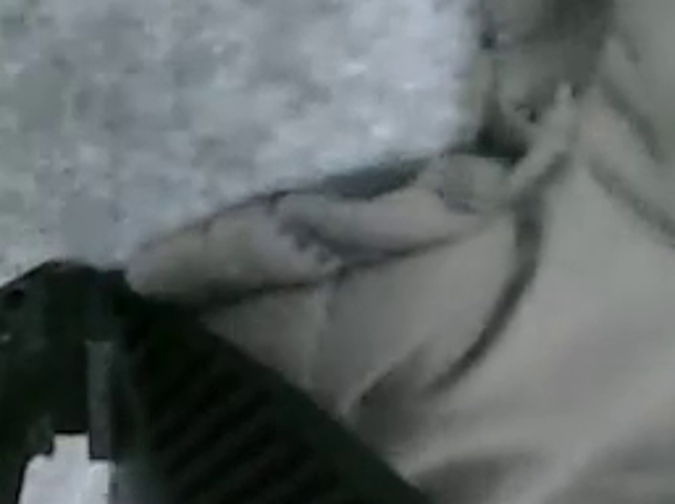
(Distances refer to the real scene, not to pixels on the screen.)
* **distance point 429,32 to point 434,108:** 0.7 cm
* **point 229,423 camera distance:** 10.4 cm
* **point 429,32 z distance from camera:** 9.9 cm
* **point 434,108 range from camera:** 10.3 cm
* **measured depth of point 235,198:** 11.0 cm
